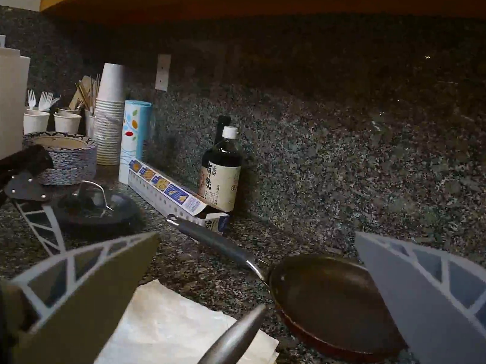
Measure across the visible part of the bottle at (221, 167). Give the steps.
True size ≈ 6.7 cm
Endpoints: (208, 165), (240, 170)
Size in the image = √((240 - 208)² + (170 - 165)²) = 32 px
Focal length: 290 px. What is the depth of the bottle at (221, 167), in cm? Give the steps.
Distance from the camera = focal length · true size / size in the image = 290 · 6.7 / 32 = 60.7 cm
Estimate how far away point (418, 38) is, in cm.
44.4
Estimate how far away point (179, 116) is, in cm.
85.8
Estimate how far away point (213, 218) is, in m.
0.526
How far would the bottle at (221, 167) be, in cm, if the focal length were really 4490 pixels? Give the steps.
Distance from the camera = focal length · true size / size in the image = 4490 · 6.7 / 32 = 940.1 cm
